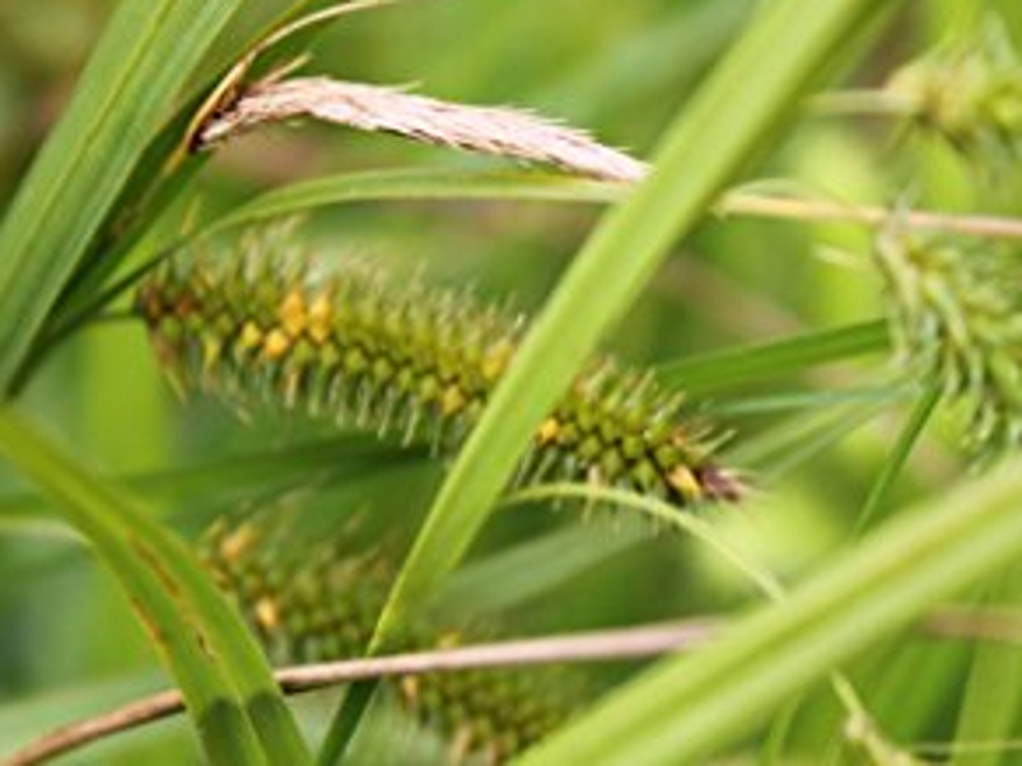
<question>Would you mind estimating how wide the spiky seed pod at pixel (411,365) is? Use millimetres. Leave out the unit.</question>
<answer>10</answer>
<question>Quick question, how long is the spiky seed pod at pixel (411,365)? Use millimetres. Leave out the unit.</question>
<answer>39</answer>
